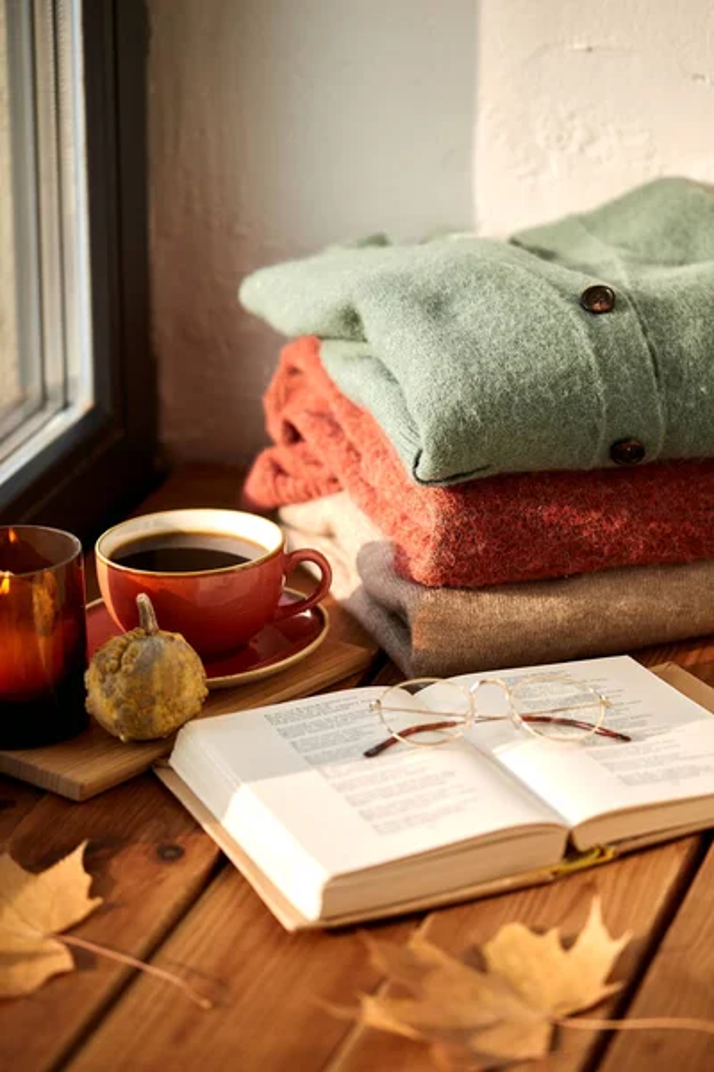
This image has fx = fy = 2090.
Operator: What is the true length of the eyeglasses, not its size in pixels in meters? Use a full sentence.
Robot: Along its longest axis, the eyeglasses measures 0.135 metres.
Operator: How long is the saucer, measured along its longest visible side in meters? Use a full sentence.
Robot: At full length, the saucer measures close to 0.140 metres.
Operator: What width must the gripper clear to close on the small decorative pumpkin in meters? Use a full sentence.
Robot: The span of the small decorative pumpkin from edge to edge is 0.065 metres.
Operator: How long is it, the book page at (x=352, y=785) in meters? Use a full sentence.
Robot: The true length of the book page at (x=352, y=785), not its pixel size, is 0.204 metres.
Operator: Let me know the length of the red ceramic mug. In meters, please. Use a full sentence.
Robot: Tip to tip, the red ceramic mug measures about 0.136 metres.
